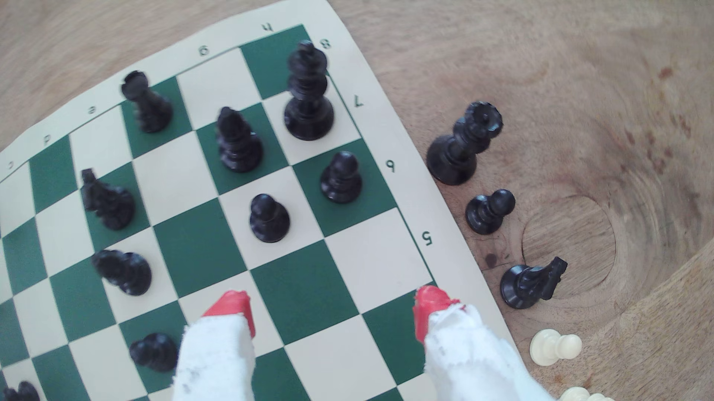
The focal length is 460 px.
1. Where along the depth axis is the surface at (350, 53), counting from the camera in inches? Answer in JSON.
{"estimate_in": 9.1}
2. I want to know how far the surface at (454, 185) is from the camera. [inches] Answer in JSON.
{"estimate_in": 8.6}
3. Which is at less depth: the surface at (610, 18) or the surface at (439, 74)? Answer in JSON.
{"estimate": "surface at (439, 74)"}
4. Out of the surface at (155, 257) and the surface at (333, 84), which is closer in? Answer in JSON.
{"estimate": "surface at (155, 257)"}
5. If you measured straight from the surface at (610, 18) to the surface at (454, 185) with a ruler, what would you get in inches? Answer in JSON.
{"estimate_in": 8.0}
